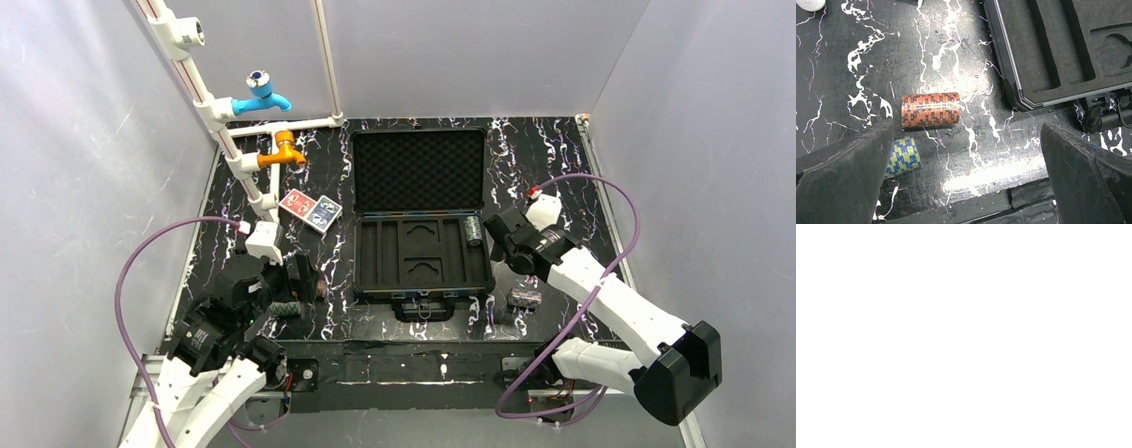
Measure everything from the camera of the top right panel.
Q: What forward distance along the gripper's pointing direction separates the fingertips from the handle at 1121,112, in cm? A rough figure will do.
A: That'd be 13 cm.
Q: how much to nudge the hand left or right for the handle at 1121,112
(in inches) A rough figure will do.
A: Best guess: 9 in to the right.
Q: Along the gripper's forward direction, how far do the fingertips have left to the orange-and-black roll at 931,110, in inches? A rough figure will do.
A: About 4 in.
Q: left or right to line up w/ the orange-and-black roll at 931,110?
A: Left, no doubt.
